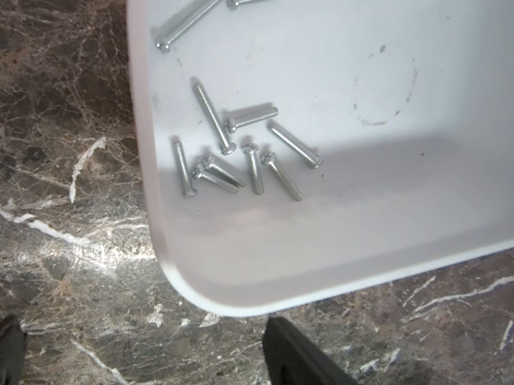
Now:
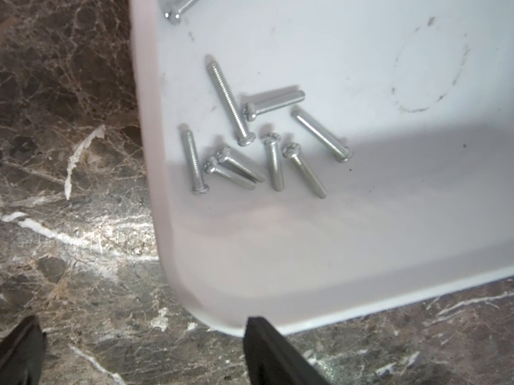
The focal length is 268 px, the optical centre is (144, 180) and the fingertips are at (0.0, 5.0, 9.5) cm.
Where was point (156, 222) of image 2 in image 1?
[151, 221]
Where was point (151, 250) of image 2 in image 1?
[146, 249]
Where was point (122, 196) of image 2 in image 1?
[120, 200]
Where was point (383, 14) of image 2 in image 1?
[341, 43]
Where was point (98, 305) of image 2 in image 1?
[98, 301]
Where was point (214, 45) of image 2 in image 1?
[198, 69]
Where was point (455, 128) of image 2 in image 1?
[412, 138]
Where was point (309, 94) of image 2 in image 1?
[282, 110]
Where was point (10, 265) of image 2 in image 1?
[19, 263]
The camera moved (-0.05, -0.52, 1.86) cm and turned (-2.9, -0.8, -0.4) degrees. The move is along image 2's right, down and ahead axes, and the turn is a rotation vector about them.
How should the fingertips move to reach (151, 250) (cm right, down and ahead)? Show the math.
In image 1: (146, 249)
Lens distortion: small
Corrected for the turn = (146, 249) rotated by (2.9, 0.8, 0.4) degrees = (149, 235)
Parallax in y = 235 - 250 = -15 px
Pixels from centre = 235 - 180 = 55 px
Depth = (focal length · move down - pixels from centre · move ahead) / parallax = (268 · (-0.52) - 55 · 1.86) / (-15) = (-139.36 - 102.3) / (-15) = -241.66 / (-15) = 16.1 cm
Right of the camera ≈ 0.4 cm
Down from the camera ≈ 4.0 cm
From the fingertips = (right, down, depth) - fingertips = (0.4, 4.0, 16.1) - (0.0, 5.0, 9.5) = (0.4, -1.0, 6.6) cm
If I closed now, would that point be between the fingertips? no
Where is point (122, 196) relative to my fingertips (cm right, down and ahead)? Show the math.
In image 1: (120, 200)
Lens distortion: small
Corrected for the turn = (120, 200) rotated by (2.9, 0.8, 0.4) degrees = (124, 186)
Parallax in y = 186 - 196 = -10 px
Pixels from centre = 186 - 180 = 6 px
Depth = (focal length · move down - pixels from centre · move ahead) / parallax = (268 · (-0.52) - 6 · 1.86) / (-10) = (-139.36 - 11.16) / (-10) = -150.52 / (-10) = 15.1 cm
Right of the camera = (x - centre x) · depth / focal length = (122 - 144) · 15.1 / 268 = -1.2 cm
Down from the camera = (y - centre y) · depth / focal length = (196 - 180) · 15.1 / 268 = 0.9 cm
From the fingertips = (right, down, depth) - fingertips = (-1.2, 0.9, 15.1) - (0.0, 5.0, 9.5) = (-1.2, -4.1, 5.6) cm
If I closed now, would that point be between the fingertips? no
